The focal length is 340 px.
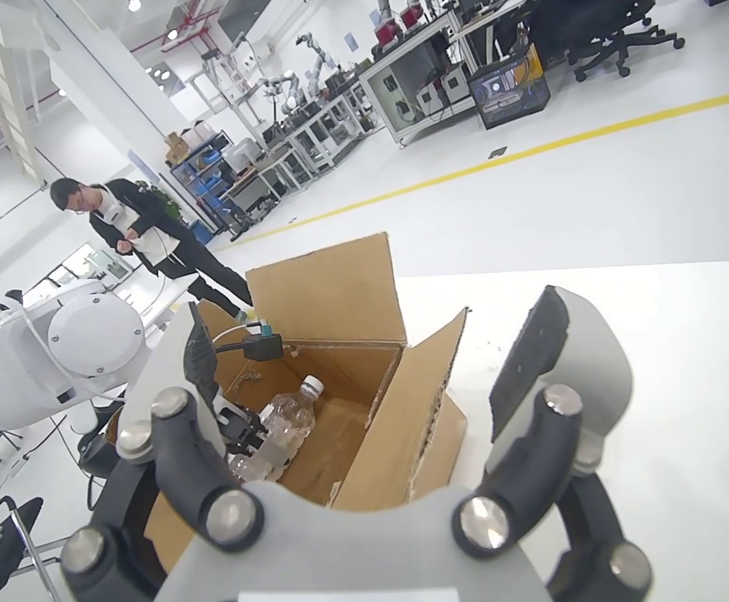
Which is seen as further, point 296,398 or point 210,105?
point 210,105

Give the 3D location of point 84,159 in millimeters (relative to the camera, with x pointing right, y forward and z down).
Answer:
(-4682, 5305, -2351)

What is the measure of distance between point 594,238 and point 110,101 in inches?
212.60

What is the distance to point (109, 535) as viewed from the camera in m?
0.07

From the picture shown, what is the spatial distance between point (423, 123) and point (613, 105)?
1.91 metres

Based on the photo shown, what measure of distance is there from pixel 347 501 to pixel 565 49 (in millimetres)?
3317

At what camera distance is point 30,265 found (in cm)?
500.4

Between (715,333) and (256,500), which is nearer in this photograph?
(256,500)

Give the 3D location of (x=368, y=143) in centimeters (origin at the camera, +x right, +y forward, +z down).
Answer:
(3.2, 482.0, -231.0)

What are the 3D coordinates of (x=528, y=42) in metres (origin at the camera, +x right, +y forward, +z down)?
(1.219, 2.325, -1.938)

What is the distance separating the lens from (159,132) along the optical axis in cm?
436.0

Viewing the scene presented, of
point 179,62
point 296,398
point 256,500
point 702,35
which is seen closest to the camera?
point 256,500

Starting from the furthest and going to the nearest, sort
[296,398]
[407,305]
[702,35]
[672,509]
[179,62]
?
[179,62] → [702,35] → [407,305] → [296,398] → [672,509]

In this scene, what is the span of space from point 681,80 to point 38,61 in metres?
7.06

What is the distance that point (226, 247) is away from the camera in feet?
17.13

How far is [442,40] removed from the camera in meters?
3.20

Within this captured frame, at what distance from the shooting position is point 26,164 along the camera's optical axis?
5163 mm

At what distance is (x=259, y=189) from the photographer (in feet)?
16.77

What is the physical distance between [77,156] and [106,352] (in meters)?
7.17

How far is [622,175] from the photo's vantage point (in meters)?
1.43

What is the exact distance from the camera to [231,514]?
0.186ft

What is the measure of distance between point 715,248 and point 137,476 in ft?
4.84

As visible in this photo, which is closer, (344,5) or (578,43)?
(578,43)
